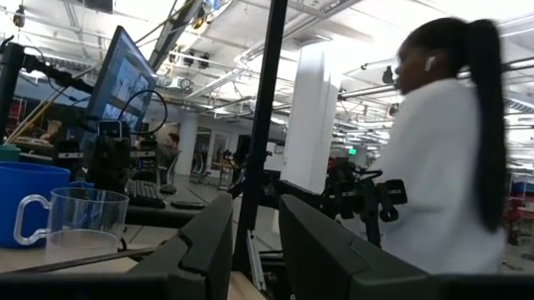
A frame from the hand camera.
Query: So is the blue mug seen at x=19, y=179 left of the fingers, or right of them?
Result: Left.
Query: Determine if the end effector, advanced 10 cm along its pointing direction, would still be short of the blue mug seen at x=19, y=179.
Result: Yes.
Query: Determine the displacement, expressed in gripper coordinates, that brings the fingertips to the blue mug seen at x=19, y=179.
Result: 25.1 cm left, 10.0 cm down, 23.6 cm forward.
